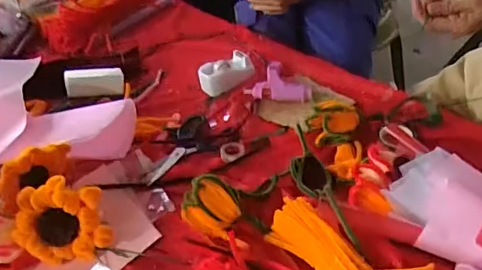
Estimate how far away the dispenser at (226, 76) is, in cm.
95.4
